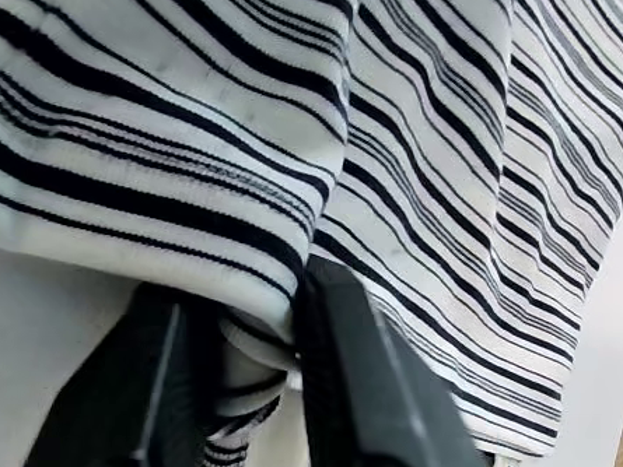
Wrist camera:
Please report the distance between the lens and the point at 280,277. (Unit: cm) -> around 7.0cm
Guess how far the point at 464,111 is from the lens. (Unit: cm) -> around 14.0cm
What's the distance from my viewpoint to the point at 84,299, in cm? -> around 7.2cm
Depth reading at the point at 405,267, in cm? -> around 13.7cm
distance camera the point at 9,199
(Unit: cm) -> around 6.4cm
